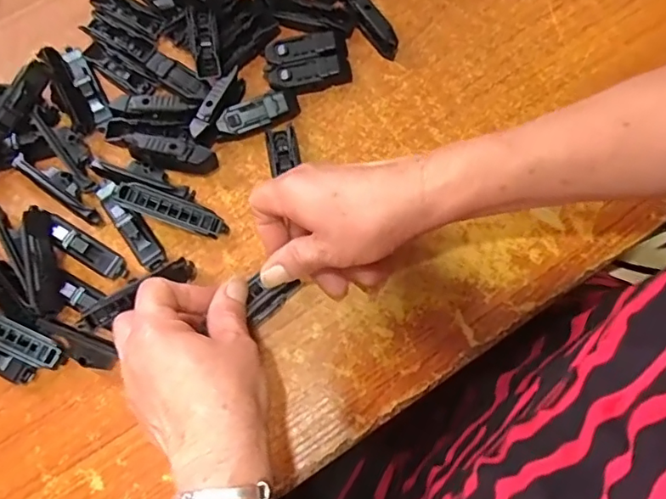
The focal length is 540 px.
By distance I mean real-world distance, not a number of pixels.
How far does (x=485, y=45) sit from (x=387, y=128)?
10.8cm

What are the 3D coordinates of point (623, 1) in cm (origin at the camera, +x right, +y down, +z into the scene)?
(23.4, -20.1, 44.0)

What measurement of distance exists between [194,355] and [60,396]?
0.142 meters

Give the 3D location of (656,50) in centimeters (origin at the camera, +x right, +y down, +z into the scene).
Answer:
(25.5, -15.7, 42.9)

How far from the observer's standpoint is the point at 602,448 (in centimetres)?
19.2

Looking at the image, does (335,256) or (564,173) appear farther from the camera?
(335,256)

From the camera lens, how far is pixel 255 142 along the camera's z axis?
1.372ft

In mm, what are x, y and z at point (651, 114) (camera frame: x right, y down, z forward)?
(159, -67, 271)

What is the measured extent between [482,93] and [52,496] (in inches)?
16.21

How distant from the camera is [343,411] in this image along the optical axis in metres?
0.358

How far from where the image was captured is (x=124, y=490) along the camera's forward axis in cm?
34.7

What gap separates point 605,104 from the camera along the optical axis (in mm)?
284

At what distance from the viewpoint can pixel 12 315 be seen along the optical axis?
36.7 centimetres

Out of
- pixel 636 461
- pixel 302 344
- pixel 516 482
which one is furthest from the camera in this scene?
pixel 302 344

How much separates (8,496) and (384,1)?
17.70 inches

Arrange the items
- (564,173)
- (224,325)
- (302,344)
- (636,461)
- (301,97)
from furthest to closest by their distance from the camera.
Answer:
(301,97) > (302,344) > (224,325) > (564,173) > (636,461)

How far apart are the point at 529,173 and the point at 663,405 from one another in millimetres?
138

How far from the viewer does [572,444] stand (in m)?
0.203

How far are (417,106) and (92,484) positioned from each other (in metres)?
0.348

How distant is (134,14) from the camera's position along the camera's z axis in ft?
1.443

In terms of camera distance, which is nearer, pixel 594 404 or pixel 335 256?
pixel 594 404

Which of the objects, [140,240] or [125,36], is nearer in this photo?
[140,240]

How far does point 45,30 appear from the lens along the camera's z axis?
44.6 centimetres
